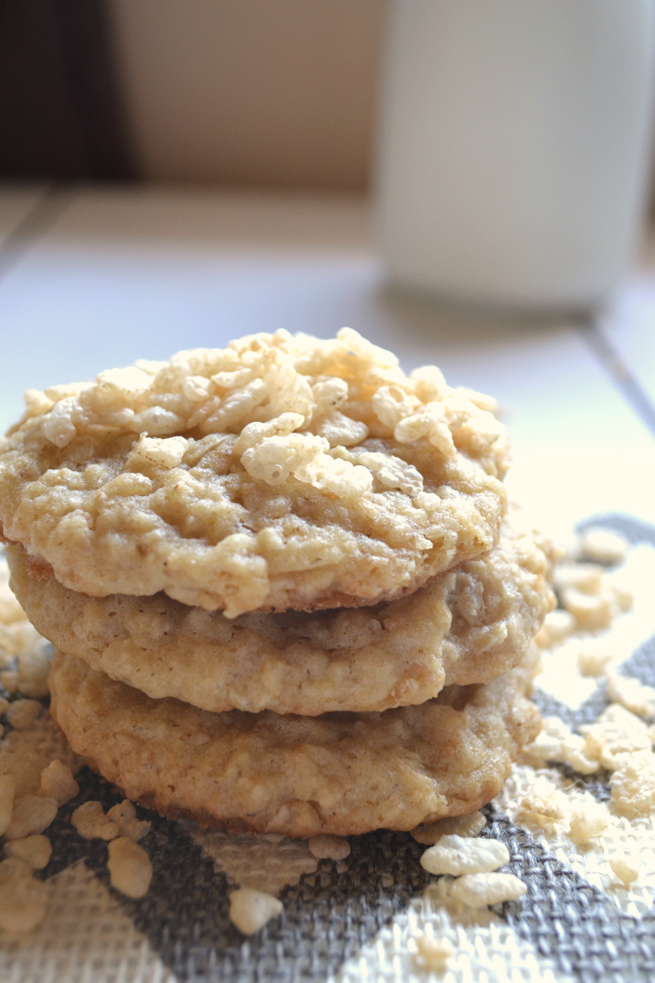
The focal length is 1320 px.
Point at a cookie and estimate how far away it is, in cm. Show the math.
Pixel: (309, 643)
Opposite edges: (58, 647), (537, 627)
Apparent size = √((537 - 58)² + (647 - 627)²) = 479 px
Real size ≈ 5.4 cm
Distance = focal length · real size / apparent size = 1320 · 5.4 / 479 = 14.9 cm
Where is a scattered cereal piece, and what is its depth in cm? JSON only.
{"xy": [465, 855], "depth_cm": 14.6}
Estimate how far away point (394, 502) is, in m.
0.15
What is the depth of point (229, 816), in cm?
14.7
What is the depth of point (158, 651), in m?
0.15
